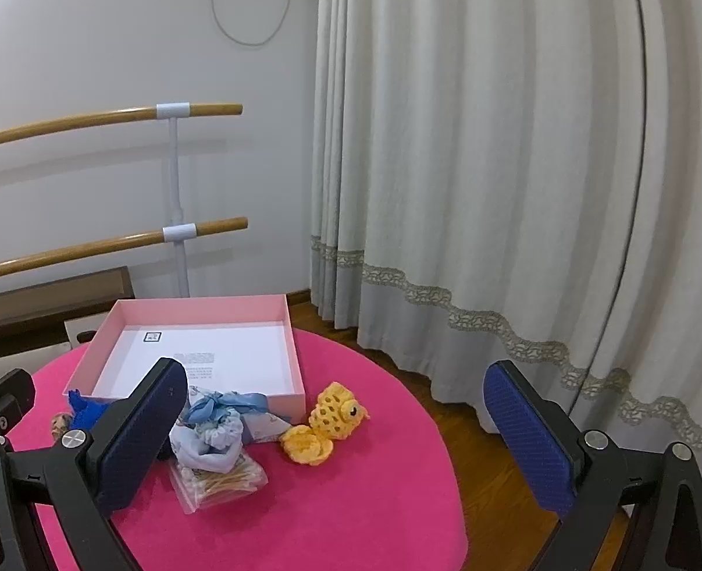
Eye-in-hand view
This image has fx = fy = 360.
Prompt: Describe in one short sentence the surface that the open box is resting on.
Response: The box is on a round table with a bright pink top.

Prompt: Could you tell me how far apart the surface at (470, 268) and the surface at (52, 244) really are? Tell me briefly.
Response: Estimated: 154.1 centimeters.

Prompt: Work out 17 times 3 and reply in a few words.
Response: It's 51.

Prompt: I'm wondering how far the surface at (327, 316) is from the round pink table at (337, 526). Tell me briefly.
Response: About 147.0 centimeters, straight-line.

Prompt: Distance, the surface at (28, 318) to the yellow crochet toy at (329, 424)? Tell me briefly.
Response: approx 133.9 centimeters

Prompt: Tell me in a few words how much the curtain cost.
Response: Can't tell from the photo.

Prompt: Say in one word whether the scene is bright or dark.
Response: Bright

